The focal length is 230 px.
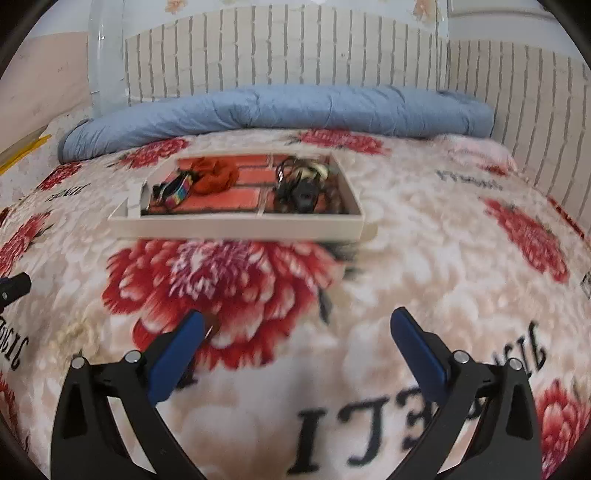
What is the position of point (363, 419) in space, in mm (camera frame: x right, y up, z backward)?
(46, -120, -115)

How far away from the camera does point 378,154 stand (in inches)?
20.11

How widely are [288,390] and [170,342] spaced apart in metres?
0.097

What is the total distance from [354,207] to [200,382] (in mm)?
249

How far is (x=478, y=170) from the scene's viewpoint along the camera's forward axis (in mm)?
550

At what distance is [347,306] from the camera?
0.194 meters

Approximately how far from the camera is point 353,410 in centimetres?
12.1

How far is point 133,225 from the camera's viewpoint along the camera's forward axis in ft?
0.764

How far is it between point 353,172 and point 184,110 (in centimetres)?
63.9

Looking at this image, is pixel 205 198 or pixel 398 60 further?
pixel 398 60

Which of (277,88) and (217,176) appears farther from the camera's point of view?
(277,88)

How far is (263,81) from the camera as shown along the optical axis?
36.28 inches

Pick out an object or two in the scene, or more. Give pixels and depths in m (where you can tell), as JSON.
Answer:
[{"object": "multicoloured band", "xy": [177, 190]}, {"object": "floral blanket", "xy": [424, 258], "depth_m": 0.232}, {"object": "white brick-pattern wall", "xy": [295, 48], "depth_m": 0.813}, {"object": "rolled blue quilt", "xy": [280, 107], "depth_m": 0.653}, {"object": "white divided tray", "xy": [236, 221], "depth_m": 0.236}, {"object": "orange scrunchie", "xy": [216, 175], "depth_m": 0.332}]

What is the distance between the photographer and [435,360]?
64 millimetres

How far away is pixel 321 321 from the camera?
0.597 ft

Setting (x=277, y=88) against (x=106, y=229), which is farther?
(x=277, y=88)

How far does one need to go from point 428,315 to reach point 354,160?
35.1 centimetres

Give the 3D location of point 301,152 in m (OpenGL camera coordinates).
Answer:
(0.011, 0.176, -0.422)
